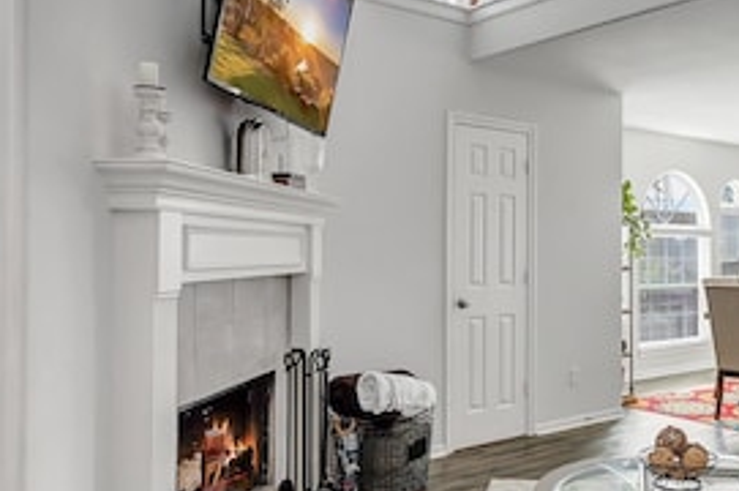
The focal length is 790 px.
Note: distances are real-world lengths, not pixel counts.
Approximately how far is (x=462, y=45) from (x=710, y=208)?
4361mm

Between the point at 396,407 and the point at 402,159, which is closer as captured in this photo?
the point at 396,407

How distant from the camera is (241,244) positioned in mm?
2954

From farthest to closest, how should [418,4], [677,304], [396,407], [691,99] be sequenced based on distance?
1. [677,304]
2. [691,99]
3. [418,4]
4. [396,407]

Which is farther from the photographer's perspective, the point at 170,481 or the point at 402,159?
the point at 402,159

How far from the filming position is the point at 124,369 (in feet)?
7.95

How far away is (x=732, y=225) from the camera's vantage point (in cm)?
821

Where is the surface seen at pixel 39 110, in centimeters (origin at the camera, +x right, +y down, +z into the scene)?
(-82, -35, 222)

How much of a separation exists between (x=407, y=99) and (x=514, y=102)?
0.82 metres

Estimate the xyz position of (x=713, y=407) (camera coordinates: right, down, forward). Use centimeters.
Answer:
(265, 125, 575)

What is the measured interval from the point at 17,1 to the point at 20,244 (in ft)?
2.00

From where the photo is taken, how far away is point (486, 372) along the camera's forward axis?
4899 mm

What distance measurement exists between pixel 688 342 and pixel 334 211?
496 cm

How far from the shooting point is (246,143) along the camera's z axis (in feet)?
10.1

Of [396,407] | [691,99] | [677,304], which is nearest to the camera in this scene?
[396,407]

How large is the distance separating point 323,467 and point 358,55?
86.0 inches

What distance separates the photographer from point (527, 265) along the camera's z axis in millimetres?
5072

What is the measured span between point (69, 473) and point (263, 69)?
4.70ft

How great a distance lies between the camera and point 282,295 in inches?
142

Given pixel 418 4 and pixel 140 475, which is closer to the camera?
pixel 140 475

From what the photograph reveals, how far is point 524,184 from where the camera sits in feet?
16.7

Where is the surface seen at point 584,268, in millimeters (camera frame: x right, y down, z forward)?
(1523, 161, 5364)

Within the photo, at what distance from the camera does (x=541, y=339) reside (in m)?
5.16
